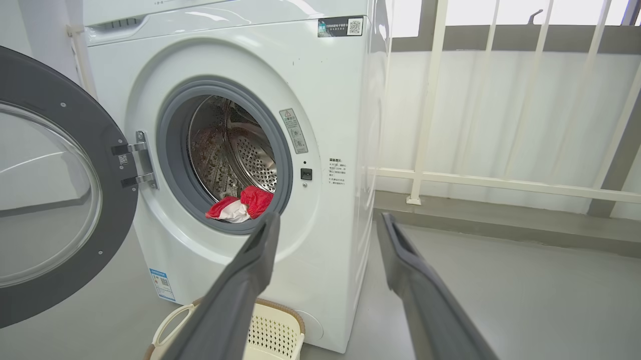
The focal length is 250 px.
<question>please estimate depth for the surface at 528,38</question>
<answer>About 973 millimeters.</answer>
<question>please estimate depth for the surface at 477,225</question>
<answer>About 1175 millimeters.</answer>
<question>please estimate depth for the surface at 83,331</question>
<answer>About 627 millimeters.</answer>
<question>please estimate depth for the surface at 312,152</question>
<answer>About 437 millimeters.</answer>
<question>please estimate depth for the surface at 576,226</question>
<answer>About 1118 millimeters.</answer>
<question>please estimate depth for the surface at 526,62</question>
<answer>About 998 millimeters.</answer>
